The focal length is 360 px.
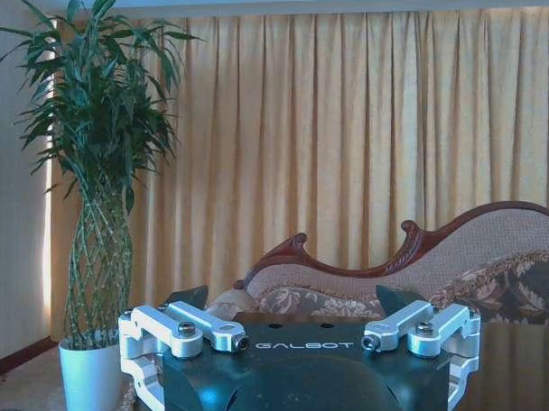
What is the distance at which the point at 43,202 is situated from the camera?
7.933 feet

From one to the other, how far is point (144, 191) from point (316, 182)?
116.5cm

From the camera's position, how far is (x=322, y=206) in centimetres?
233.1

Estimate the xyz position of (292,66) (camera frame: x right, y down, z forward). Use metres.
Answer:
(0.117, -0.931, 2.375)

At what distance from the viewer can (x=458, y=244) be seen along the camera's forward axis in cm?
172.4

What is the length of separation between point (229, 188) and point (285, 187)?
37.8 cm

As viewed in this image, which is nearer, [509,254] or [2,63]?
[509,254]

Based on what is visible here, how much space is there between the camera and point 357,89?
2329 millimetres

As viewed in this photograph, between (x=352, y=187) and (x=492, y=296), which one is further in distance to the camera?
(x=352, y=187)

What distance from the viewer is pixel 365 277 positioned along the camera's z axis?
5.790 feet

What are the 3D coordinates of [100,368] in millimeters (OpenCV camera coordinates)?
(-825, 774, 1662)

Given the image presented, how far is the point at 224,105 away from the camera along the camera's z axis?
2.40 meters

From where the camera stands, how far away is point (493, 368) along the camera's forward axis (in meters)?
0.45

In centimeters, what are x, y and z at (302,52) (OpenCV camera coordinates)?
(18.3, -101.8, 236.7)

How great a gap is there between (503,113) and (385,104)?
0.76m

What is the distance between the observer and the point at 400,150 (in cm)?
226.4

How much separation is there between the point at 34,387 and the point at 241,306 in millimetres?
1369

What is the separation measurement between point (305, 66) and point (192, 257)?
58.58 inches

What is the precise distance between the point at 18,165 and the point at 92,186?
875mm

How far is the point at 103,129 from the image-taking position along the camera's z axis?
66.09 inches
